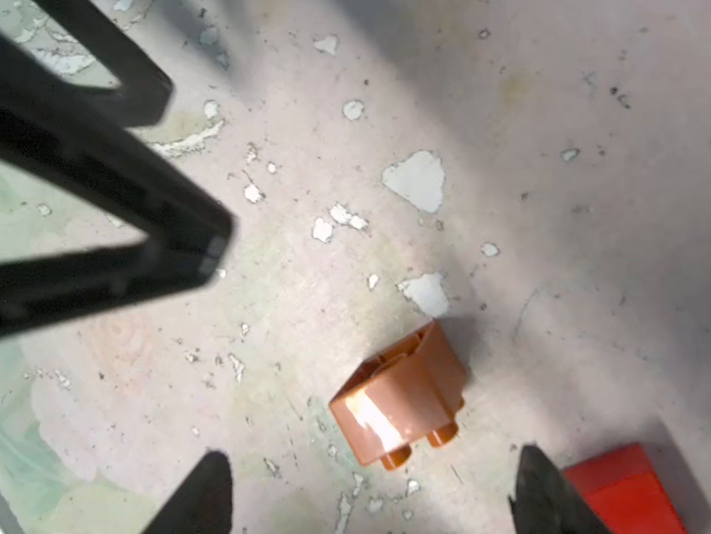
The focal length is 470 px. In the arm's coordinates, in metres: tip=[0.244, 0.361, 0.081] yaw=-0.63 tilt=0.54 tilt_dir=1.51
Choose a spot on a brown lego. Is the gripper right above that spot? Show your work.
Brown lego: at (397, 404)
Spot straight below the gripper: (402, 389)
Gap right in the image ≈ -0.001 m
Gap up in the image ≈ -0.005 m
Image right, in the arm's axes = (cos(yaw), sin(yaw)) = (cos(-0.63), sin(-0.63)) = (0.808, -0.589)
Image up, in the arm's axes = (-sin(yaw), cos(yaw)) = (0.589, 0.808)
Move = gap right * image right + gap up * image up = -0.001 * (0.808, -0.589) + (-0.005) * (0.589, 0.808) = (-0.004, -0.003) m
Goal = tip + move = (0.244, 0.361) + (-0.004, -0.003) = (0.240, 0.358) m
Distance to move = sqrt((-0.004)^2 + (-0.003)^2) = 0.005 m
Lined up (within 0.02 m)? 0.005 < 0.02, so yes
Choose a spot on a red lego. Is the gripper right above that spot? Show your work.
Red lego: at (615, 479)
Spot straight below the gripper: (402, 389)
Gap right in the image ≈ 0.057 m
Gap up in the image ≈ -0.023 m
Image right, in the arm's axes = (cos(yaw), sin(yaw)) = (cos(-0.63), sin(-0.63)) = (0.808, -0.589)
Image up, in the arm's axes = (-sin(yaw), cos(yaw)) = (0.589, 0.808)
Move = gap right * image right + gap up * image up = 0.057 * (0.808, -0.589) + (-0.023) * (0.589, 0.808) = (0.033, -0.052) m
Goal = tip + move = (0.244, 0.361) + (0.033, -0.052) = (0.277, 0.309) m
Distance to move = sqrt(0.033^2 + (-0.052)^2) = 0.062 m
Lined up (within 0.02 m)? 0.062 >= 0.02, so no
